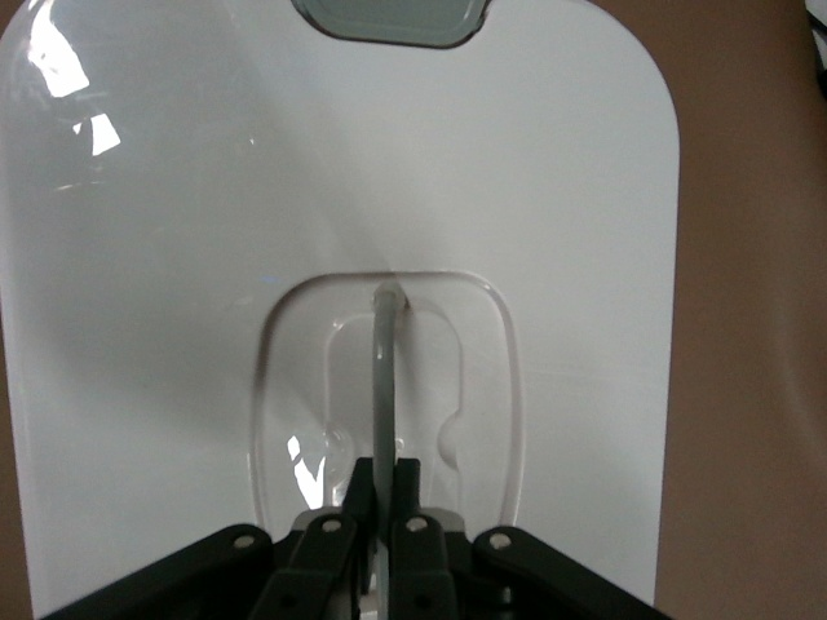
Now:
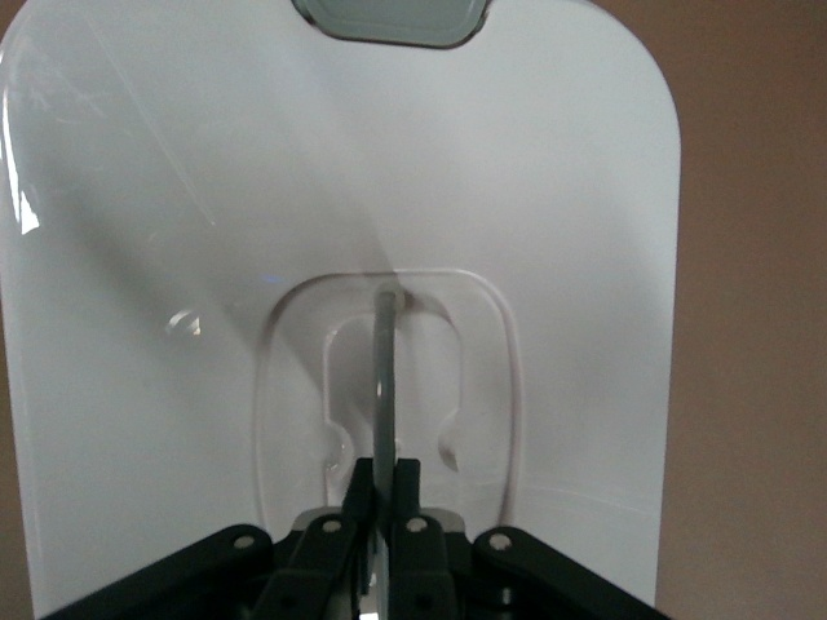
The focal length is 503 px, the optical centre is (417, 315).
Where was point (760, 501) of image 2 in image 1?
[729, 470]
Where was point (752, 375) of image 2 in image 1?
[698, 325]
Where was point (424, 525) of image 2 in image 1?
on the gripper
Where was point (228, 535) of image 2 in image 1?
on the gripper
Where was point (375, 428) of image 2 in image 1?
moved
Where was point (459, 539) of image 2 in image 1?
on the gripper
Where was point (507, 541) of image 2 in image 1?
on the gripper
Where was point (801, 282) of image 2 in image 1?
[724, 231]
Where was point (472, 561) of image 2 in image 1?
on the gripper
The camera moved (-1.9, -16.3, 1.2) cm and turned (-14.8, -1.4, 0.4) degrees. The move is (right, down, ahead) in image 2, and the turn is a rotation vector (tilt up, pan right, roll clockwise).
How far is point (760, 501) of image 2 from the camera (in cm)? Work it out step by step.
Match in image 1: (729, 470)
Lens distortion: small
With the camera's turn undone = (729, 470) rotated by (14.8, 1.4, -0.4) degrees = (733, 335)
Disparity in y = 335 - 501 = -166 px
Pixels from centre = 335 - 315 = 20 px
Depth = (focal length × move down - pixels from centre × move ahead) / disparity = (503 × (-16.3) - 20 × 1.2) / (-166) = (-8198.9 - 24) / (-166) = -8222.9 / (-166) = 49.5 cm
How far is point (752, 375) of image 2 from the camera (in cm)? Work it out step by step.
Match in image 1: (698, 325)
Lens distortion: small
With the camera's turn undone = (698, 325) rotated by (14.8, 1.4, -0.4) degrees = (723, 190)
Disparity in y = 190 - 375 = -185 px
Pixels from centre = 190 - 315 = -125 px
Depth = (focal length × move down - pixels from centre × move ahead) / disparity = (503 × (-16.3) - (-125) × 1.2) / (-185) = (-8198.9 - (-150)) / (-185) = -8048.9 / (-185) = 43.5 cm
